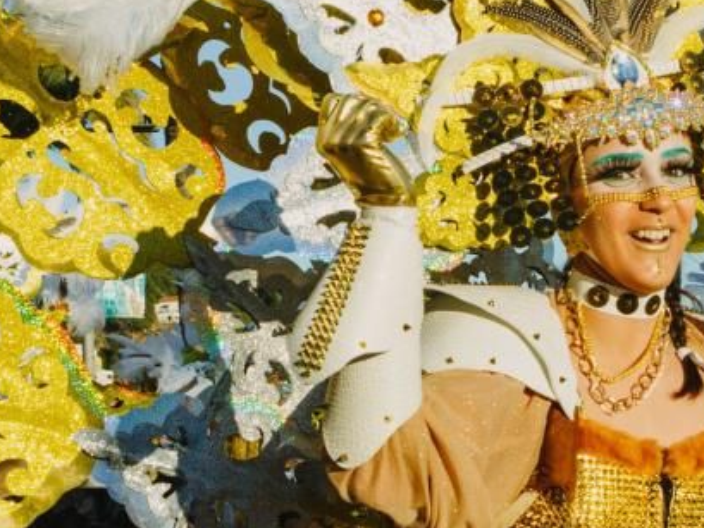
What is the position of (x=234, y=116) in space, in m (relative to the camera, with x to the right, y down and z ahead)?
(-0.28, -0.35, 4.22)

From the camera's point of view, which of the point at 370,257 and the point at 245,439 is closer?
the point at 370,257

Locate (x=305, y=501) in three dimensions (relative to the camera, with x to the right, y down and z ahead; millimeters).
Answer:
(-102, 523, 3911)

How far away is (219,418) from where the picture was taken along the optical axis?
3.91 m

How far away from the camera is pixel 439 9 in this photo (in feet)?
12.0

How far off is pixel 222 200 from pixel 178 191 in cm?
23

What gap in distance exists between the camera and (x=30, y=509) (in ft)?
13.1

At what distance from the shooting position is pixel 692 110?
330cm

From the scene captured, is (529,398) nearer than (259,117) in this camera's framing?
Yes

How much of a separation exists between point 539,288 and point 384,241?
1560 millimetres

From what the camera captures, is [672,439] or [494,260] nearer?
[672,439]

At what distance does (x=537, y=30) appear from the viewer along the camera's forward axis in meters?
3.41

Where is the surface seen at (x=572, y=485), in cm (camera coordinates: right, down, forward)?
(40, 40, 318)

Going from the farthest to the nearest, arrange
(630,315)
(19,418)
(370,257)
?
(19,418) → (630,315) → (370,257)

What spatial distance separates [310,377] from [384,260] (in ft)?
0.73

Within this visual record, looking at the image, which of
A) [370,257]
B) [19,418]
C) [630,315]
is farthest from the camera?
[19,418]

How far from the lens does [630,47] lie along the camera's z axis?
11.3 ft

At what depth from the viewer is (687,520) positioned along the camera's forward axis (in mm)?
3273

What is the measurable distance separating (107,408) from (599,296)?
4.24 ft

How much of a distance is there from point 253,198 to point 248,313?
0.37 m

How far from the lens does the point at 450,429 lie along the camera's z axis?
3.03 meters

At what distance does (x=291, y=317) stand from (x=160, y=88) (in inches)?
24.5

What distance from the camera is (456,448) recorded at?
3.00 meters
